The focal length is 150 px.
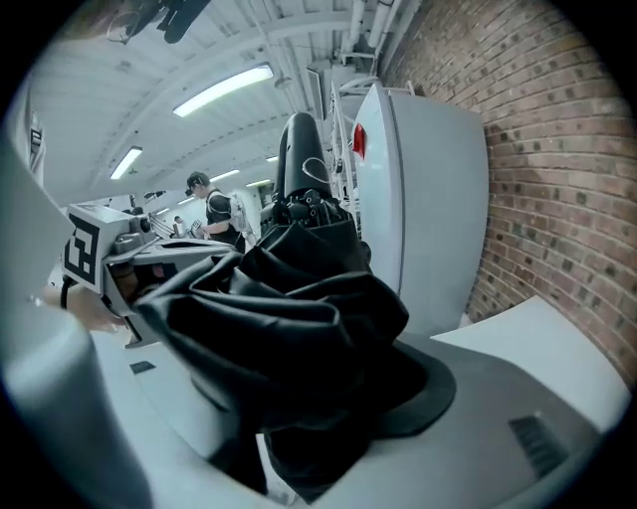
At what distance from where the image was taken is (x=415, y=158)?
0.431 m

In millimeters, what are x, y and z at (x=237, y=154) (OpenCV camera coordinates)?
(-2024, -2393, 2995)

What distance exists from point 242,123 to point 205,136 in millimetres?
808

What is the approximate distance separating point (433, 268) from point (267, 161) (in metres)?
4.109

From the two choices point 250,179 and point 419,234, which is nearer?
point 419,234

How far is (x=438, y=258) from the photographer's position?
561 millimetres

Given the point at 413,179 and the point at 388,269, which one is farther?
the point at 388,269

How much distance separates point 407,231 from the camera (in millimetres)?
523

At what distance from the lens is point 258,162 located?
334.9cm

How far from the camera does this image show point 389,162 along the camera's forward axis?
43.7cm

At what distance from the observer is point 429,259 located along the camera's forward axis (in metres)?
0.563

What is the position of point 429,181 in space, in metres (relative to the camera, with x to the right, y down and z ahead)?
(0.404, -0.266, 0.456)

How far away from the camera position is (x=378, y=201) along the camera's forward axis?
60.7 centimetres

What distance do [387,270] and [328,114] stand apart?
2826 millimetres

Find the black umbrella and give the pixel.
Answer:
(290,319)

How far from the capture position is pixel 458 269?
581mm

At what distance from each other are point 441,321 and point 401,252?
58.5cm

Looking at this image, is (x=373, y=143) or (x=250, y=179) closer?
(x=373, y=143)
